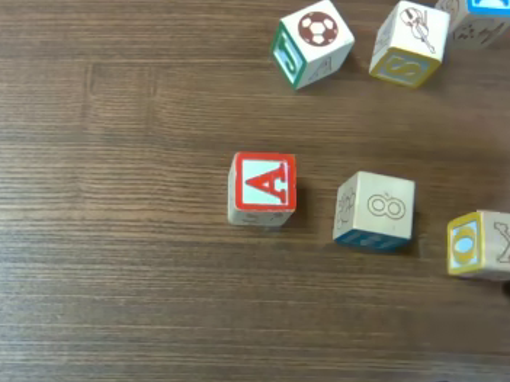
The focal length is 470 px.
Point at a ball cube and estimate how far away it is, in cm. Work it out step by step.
Pixel: (374, 224)
Endpoints: (337, 206), (412, 215)
Span in pixels = √((412 - 337)² + (215 - 206)²) = 76 px
True span ≈ 3.6 cm
Depth = focal length × true span / span in pixels = 470 × 3.6 / 76 = 22.3 cm
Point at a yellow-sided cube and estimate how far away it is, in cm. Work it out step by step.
Pixel: (493, 247)
Endpoints: (494, 212), (494, 279)
Span in pixels = 279 - 212 = 67 px
True span ≈ 3.4 cm
Depth = focal length × true span / span in pixels = 470 × 3.4 / 67 = 23.9 cm
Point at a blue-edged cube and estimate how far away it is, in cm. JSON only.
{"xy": [480, 2], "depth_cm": 25.5}
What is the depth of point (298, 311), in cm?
24.5
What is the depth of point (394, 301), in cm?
24.8
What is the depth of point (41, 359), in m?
0.234
